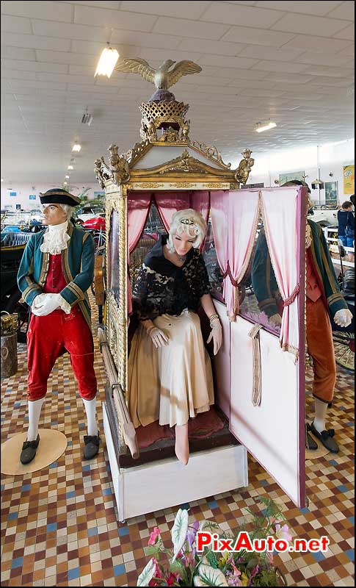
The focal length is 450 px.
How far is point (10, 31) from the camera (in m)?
1.228
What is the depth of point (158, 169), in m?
2.329
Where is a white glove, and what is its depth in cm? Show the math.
Position in the image: (216, 335)
Edge pixels: (215, 354), (216, 318)
Size in pixels = √((216 - 215)² + (354 - 318)²) = 36 px
Actual size ≈ 20.8 cm
Distance from the camera = focal length · actual size / size in pixels = 450 · 20.8 / 36 = 260.0 cm
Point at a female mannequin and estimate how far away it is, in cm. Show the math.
Position in the image: (172, 332)
Edge pixels: (177, 456), (179, 211)
Size in pixels = √((179 - 177)² + (456 - 211)²) = 245 px
Actual size ≈ 142.2 cm
Distance from the camera = focal length · actual size / size in pixels = 450 · 142.2 / 245 = 261.2 cm
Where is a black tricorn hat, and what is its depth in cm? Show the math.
Position in the image: (59, 198)
Edge pixels: (39, 195), (79, 200)
Size in pixels = √((79 - 39)² + (200 - 195)²) = 40 px
Actual size ≈ 23.9 cm
Distance from the camera = focal length · actual size / size in pixels = 450 · 23.9 / 40 = 268.9 cm
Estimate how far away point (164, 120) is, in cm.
238.5
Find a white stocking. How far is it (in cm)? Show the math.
Position in the image: (34, 418)
Edge pixels: (31, 440), (37, 400)
Size in pixels = √((37 - 31)² + (440 - 400)²) = 40 px
Actual size ≈ 26.0 cm
Distance from the camera = focal length · actual size / size in pixels = 450 · 26.0 / 40 = 292.5 cm
